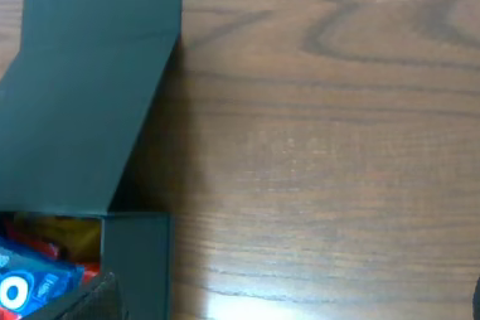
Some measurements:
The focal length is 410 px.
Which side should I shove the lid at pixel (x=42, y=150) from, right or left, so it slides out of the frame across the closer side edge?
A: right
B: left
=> A
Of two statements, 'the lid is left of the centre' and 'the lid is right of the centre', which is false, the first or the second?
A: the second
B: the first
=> A
